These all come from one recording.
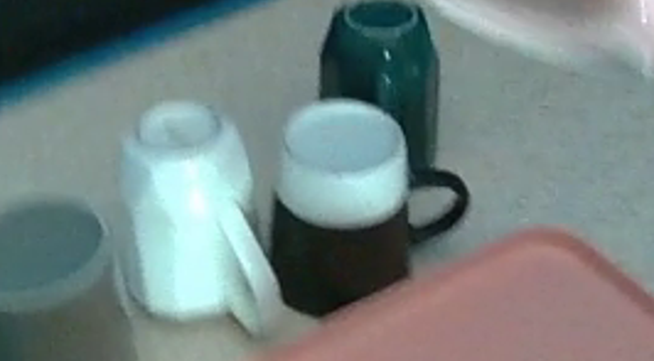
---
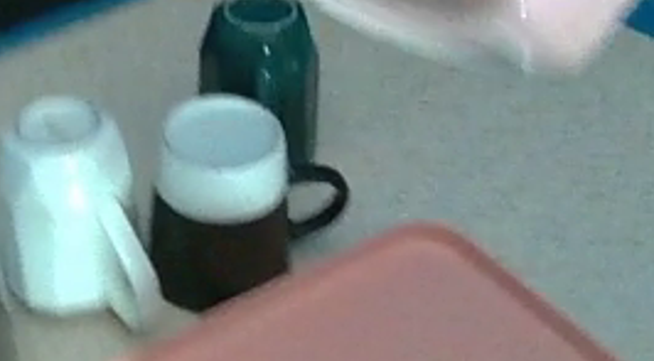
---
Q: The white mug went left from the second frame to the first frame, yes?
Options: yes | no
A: no
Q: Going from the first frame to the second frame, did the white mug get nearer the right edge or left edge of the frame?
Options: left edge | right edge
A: left edge
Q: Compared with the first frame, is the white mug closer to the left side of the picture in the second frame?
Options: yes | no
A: yes
